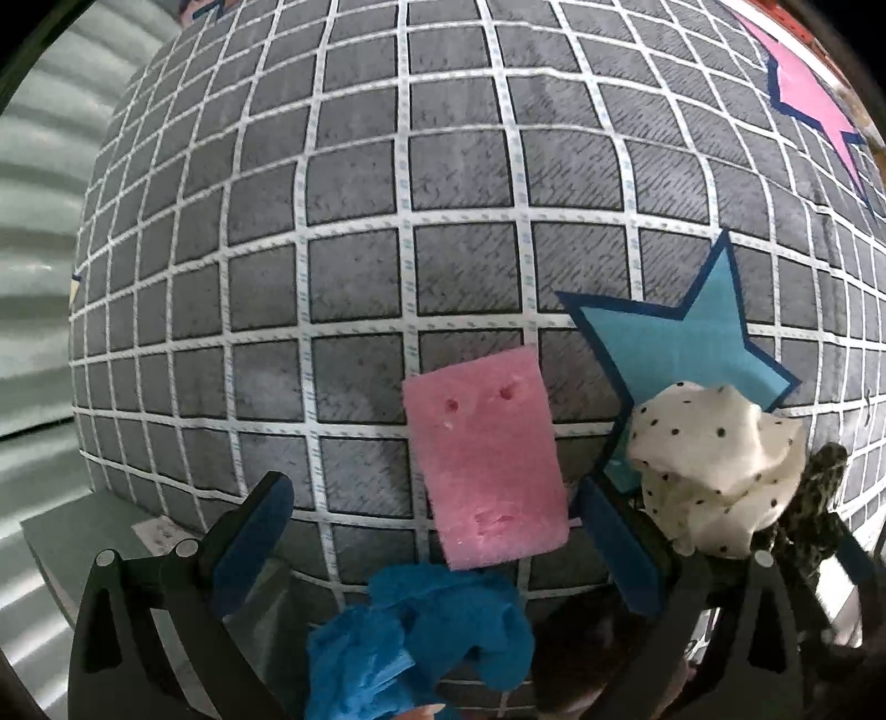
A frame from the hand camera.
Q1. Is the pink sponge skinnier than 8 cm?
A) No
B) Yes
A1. B) Yes

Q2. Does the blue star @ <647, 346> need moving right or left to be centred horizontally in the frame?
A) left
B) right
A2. A) left

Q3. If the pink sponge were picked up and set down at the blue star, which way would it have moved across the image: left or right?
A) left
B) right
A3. B) right

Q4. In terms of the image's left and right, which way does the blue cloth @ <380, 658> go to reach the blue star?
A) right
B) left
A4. A) right

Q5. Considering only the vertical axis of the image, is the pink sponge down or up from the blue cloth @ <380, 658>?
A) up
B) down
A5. A) up

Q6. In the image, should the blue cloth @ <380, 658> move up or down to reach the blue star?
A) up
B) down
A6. A) up

